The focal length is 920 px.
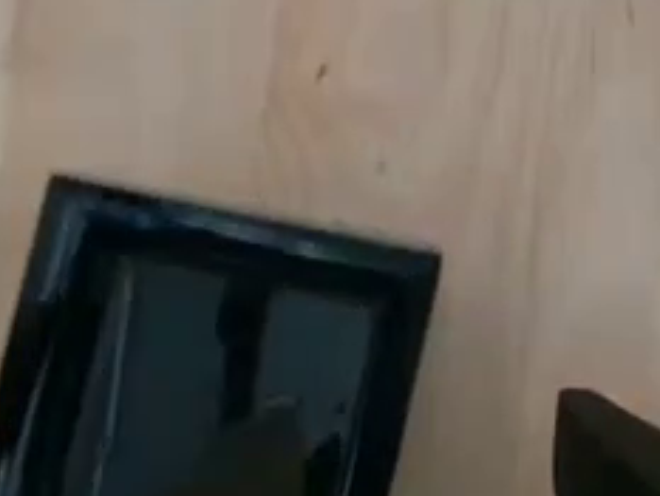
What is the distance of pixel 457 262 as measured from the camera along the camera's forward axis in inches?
5.62

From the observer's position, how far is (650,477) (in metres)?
0.080

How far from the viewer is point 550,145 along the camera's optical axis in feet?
0.470

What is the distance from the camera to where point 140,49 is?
0.519 feet

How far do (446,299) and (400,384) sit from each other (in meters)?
0.015

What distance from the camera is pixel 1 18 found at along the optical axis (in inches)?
6.46

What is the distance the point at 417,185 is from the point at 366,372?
0.031 metres

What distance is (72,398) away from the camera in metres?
0.145

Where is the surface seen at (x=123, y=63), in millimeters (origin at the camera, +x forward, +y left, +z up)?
(159, 36, 32)

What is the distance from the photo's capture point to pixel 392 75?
150mm

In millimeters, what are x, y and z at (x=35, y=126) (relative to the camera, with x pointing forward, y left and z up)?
(160, 51, 21)

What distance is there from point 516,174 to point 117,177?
6.6cm

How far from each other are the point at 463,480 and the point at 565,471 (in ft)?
0.129

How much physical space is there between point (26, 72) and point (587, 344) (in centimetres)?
10.5

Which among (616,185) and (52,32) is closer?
(616,185)

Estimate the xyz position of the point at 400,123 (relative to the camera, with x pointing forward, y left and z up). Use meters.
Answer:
(0.148, -0.011, 0.020)

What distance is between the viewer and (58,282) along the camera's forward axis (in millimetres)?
147

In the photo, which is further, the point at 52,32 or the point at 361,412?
the point at 52,32

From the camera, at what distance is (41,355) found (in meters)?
0.146

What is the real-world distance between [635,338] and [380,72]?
0.190 ft
